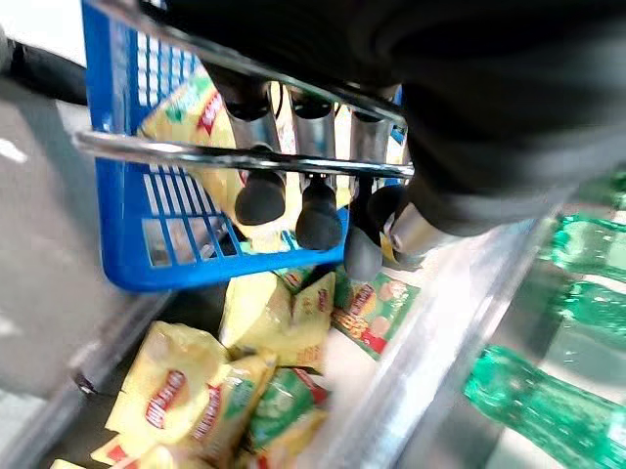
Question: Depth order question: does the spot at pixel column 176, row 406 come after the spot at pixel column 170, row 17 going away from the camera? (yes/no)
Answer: Yes

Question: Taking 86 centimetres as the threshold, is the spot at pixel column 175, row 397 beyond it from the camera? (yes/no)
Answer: No

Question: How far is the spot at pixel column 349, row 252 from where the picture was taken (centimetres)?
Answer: The camera is 13.5 centimetres from the spot at pixel column 349, row 252.

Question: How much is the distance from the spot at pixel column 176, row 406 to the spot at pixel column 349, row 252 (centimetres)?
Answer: Straight line: 37.8 centimetres.

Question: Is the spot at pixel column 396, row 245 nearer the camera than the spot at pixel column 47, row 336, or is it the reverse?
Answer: Going with the spot at pixel column 396, row 245.

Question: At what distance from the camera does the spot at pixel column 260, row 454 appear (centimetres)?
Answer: Depth: 43.3 centimetres.

